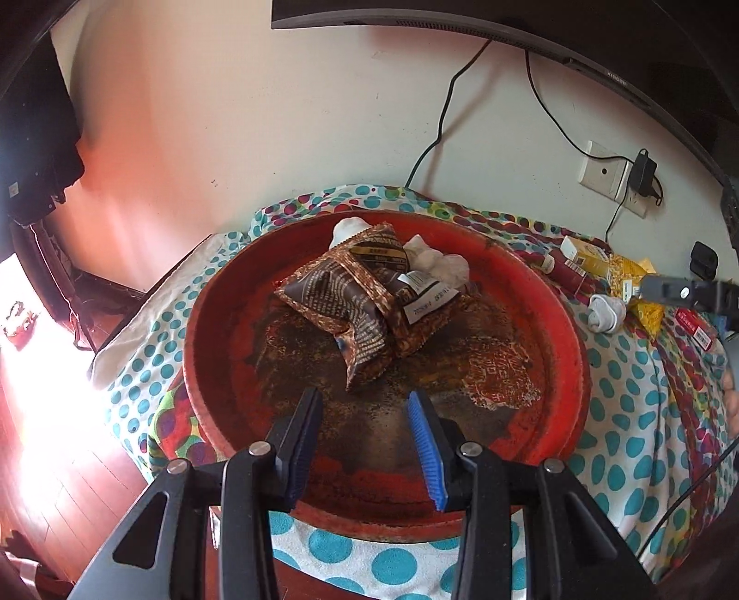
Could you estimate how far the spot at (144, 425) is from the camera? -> The camera is 28.6 cm from the spot at (144, 425).
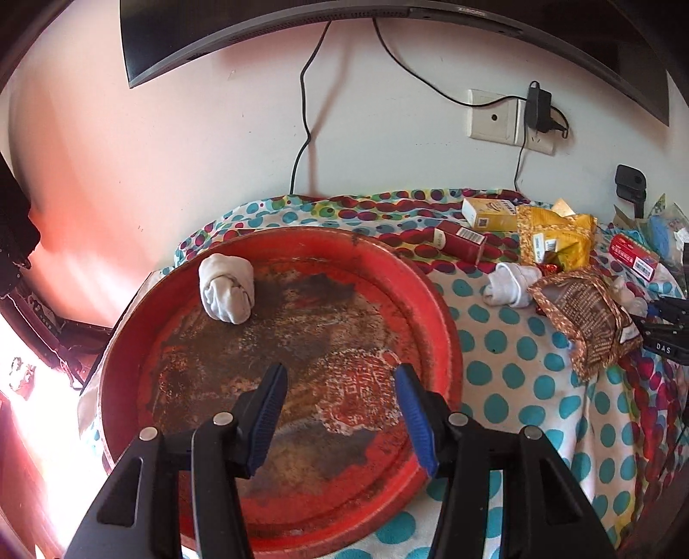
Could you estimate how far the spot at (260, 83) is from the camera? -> The camera is 30.2 cm from the spot at (260, 83).
